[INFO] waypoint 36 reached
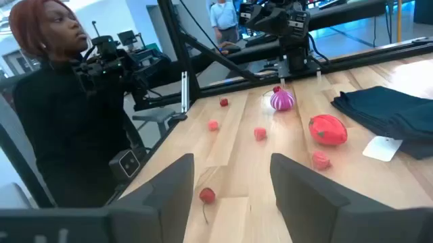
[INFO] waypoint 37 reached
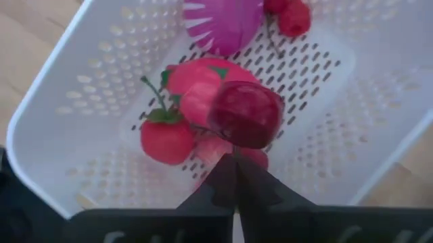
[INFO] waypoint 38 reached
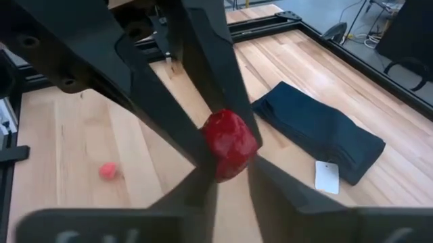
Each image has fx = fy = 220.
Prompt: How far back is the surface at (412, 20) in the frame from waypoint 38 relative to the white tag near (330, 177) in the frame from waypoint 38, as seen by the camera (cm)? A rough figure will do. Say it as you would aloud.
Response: One hundred forty-eight centimetres.

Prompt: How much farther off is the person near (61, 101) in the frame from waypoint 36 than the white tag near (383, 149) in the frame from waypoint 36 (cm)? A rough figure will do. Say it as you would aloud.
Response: Thirty-four centimetres.

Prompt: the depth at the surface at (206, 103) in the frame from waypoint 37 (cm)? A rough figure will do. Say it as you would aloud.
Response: Thirteen centimetres.

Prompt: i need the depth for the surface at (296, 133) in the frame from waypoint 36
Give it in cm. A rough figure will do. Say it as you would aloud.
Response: Forty-three centimetres.

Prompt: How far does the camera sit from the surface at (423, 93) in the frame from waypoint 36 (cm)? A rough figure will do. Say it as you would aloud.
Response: Forty-two centimetres.

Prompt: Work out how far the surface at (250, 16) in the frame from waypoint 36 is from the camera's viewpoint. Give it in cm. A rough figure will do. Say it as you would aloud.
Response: Fifty-four centimetres.

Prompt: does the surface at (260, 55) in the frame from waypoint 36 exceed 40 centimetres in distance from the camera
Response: Yes.

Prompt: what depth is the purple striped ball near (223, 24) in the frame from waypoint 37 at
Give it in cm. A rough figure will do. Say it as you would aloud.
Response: Fourteen centimetres.

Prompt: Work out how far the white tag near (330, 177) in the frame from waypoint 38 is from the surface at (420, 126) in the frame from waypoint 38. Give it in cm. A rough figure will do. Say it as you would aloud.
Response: Twenty-five centimetres.

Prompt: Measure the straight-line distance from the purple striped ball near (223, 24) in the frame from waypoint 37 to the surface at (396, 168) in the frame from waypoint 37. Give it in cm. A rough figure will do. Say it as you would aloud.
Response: Seventeen centimetres.

